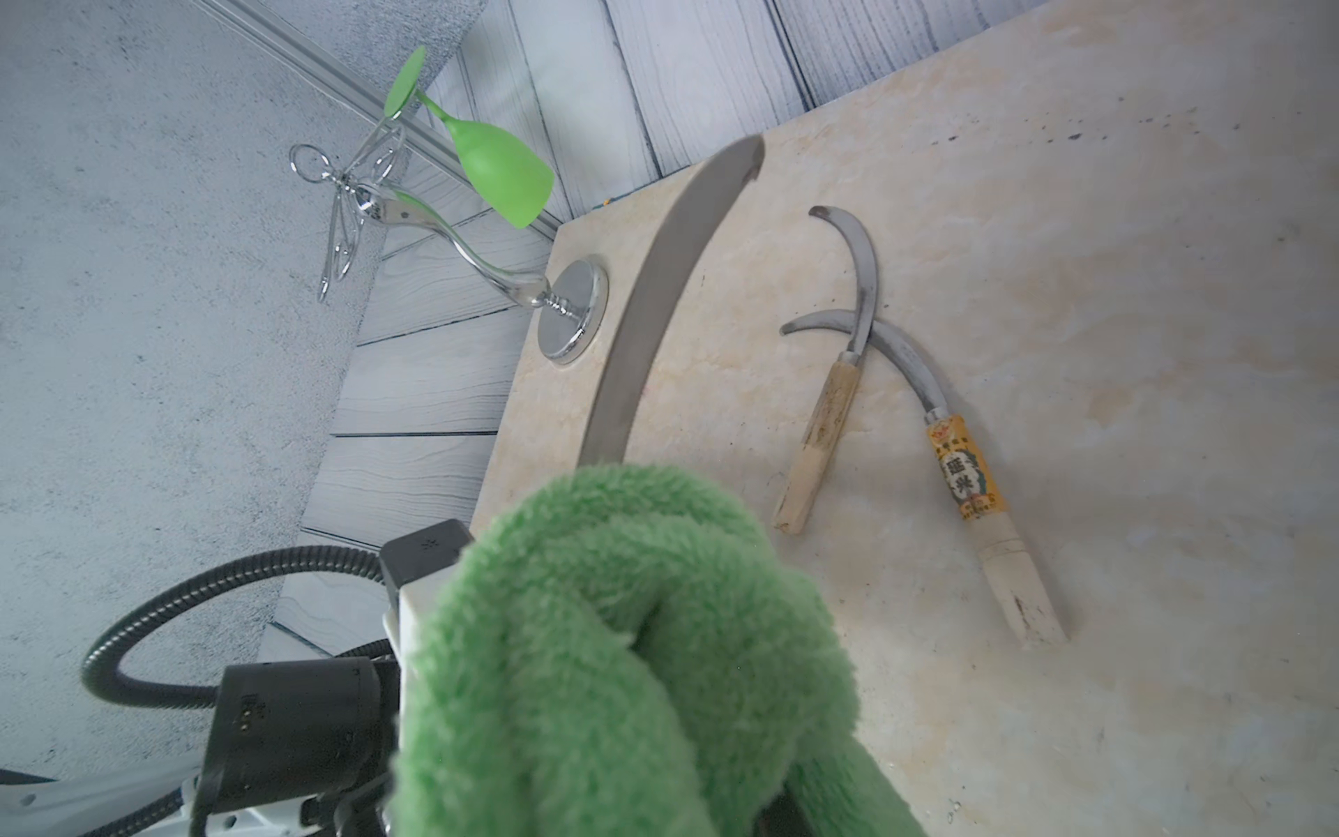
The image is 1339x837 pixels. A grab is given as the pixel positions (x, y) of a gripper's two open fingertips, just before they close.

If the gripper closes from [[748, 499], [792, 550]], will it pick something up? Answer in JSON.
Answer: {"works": false, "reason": "slips"}

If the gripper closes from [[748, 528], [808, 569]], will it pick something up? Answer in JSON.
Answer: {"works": false, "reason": "misses"}

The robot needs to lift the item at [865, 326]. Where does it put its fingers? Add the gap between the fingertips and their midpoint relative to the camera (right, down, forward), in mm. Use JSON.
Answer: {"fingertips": [[796, 420], [864, 447]], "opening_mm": 60, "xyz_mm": [127, -8, 356]}

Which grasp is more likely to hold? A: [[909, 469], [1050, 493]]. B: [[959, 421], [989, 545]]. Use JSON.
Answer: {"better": "A", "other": "too_narrow"}

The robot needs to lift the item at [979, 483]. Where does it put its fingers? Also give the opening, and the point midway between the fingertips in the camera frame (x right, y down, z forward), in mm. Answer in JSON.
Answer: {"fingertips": [[923, 469], [997, 437]], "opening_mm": 43, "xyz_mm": [185, 5, 292]}

